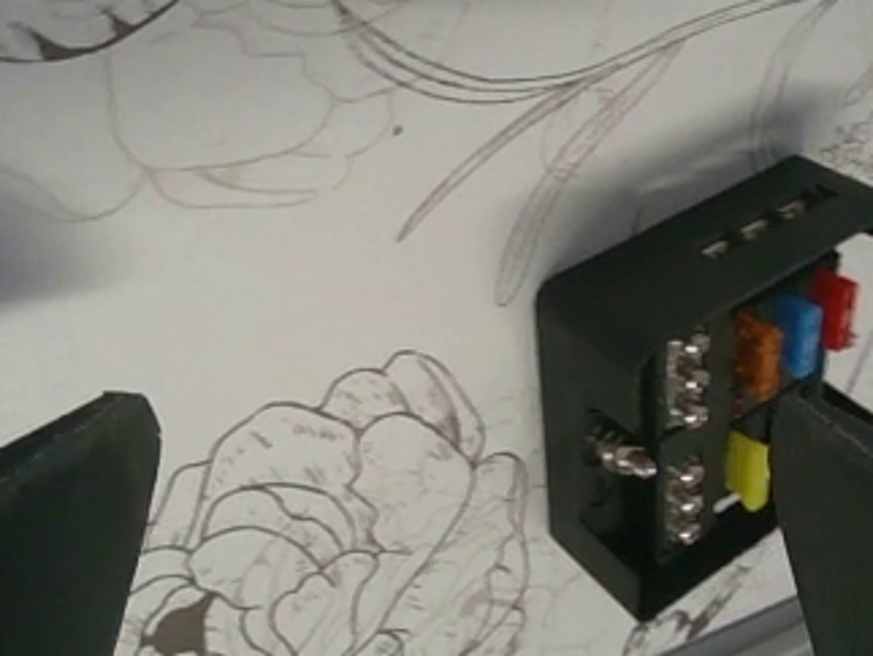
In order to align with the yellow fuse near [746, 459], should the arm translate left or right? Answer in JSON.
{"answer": "right"}
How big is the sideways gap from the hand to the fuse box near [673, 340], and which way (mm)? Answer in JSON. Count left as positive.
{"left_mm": -46}
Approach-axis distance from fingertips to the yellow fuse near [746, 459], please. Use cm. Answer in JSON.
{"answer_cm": 5}
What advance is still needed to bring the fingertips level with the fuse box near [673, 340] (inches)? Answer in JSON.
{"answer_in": 2}
